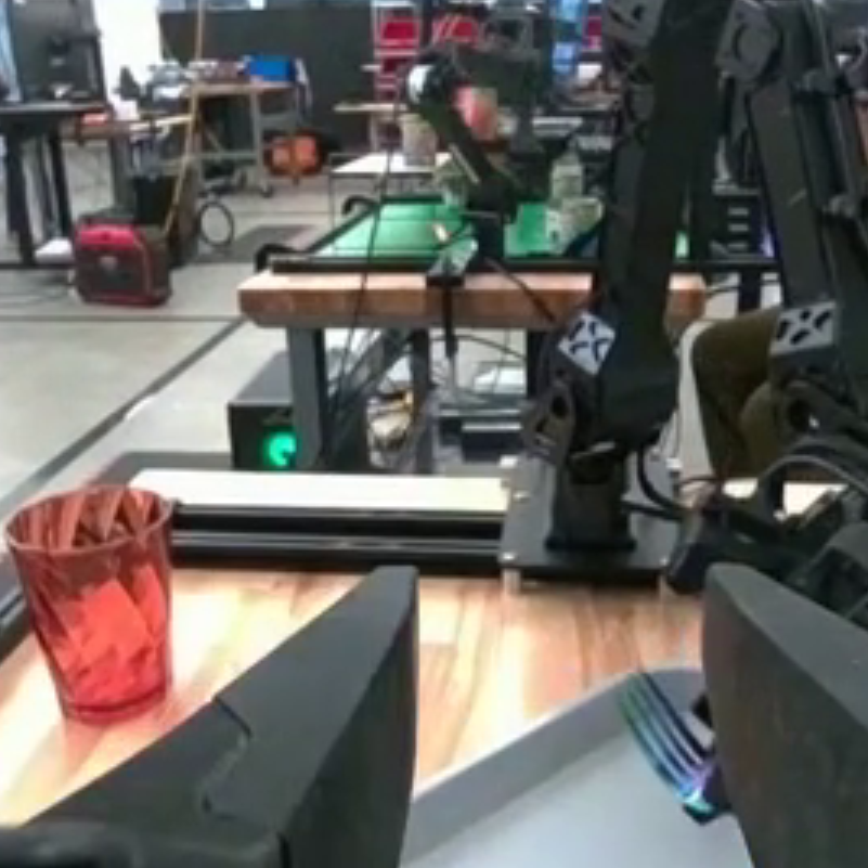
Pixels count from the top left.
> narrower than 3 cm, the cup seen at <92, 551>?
No.
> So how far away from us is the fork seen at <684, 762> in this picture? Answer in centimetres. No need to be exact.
52
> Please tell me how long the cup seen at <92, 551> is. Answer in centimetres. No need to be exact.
13
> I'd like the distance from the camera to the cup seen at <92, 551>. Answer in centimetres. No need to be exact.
57
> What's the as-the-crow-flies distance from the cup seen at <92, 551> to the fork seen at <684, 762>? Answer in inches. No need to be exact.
13
